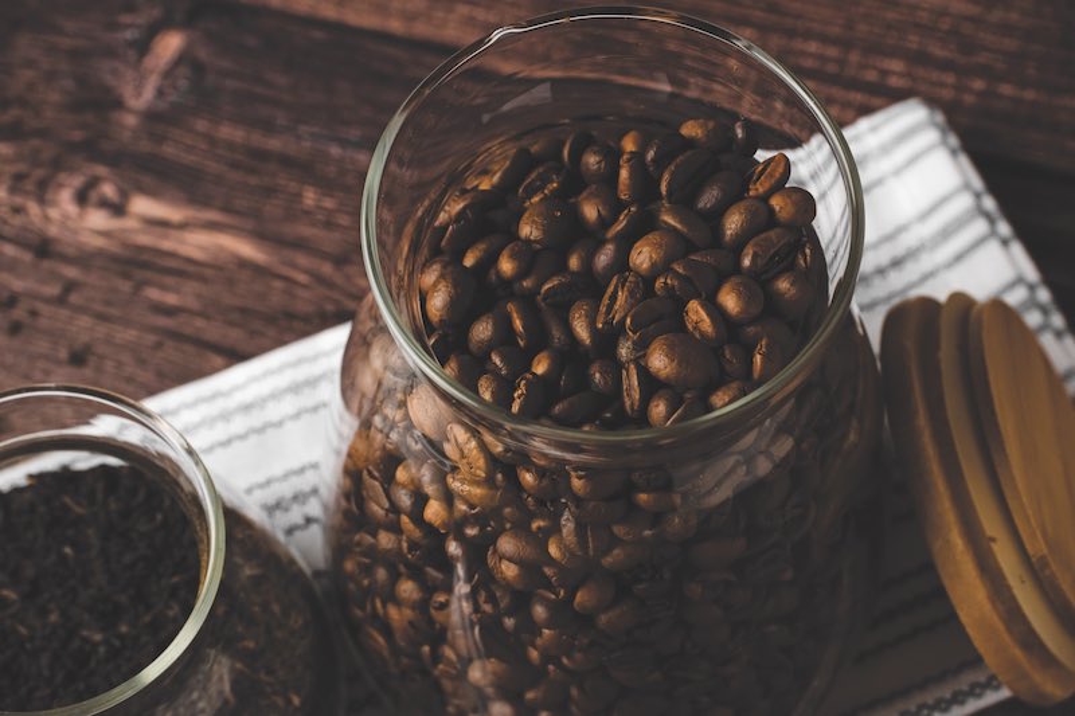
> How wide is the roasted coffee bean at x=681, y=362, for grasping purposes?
0.9 centimeters
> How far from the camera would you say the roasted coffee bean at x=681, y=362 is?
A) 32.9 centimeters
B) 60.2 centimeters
A
